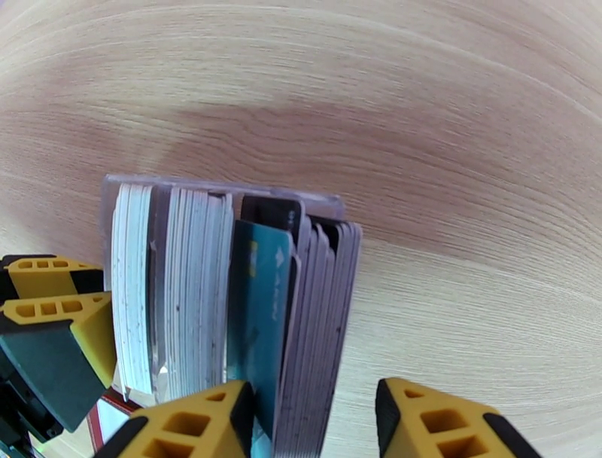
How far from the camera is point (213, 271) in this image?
0.089 meters

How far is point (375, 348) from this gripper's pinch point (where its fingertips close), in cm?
7.3

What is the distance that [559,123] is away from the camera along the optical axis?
0.136m

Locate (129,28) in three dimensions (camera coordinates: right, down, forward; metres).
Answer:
(-0.122, -0.140, 0.147)

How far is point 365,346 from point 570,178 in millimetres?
162

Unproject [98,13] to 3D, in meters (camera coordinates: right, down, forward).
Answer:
(-0.164, -0.173, 0.147)

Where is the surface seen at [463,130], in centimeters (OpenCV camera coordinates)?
(7.9, -5.4, 14.2)

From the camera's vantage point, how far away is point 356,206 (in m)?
0.150

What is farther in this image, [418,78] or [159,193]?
[418,78]

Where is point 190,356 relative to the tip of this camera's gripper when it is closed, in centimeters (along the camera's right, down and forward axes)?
(-4.1, -1.1, 0.1)

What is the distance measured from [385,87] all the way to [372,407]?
0.172 metres

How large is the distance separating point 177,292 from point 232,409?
3.8 centimetres

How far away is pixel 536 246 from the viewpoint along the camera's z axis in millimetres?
145

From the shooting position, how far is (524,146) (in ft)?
0.458

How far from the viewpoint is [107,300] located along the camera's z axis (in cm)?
11.0

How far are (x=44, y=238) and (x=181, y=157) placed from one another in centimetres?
13.5

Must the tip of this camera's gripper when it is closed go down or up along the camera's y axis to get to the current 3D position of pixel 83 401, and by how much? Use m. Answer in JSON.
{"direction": "down", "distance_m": 0.020}

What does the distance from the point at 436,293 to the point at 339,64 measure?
0.126m

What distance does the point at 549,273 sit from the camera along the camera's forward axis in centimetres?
14.5

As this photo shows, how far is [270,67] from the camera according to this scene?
146 millimetres

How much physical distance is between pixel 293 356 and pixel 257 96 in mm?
126

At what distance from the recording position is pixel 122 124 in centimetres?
15.4

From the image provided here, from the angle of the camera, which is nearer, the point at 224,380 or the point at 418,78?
the point at 224,380

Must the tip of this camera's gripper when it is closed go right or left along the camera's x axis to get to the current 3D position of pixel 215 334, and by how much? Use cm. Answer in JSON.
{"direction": "left", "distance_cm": 3.1}
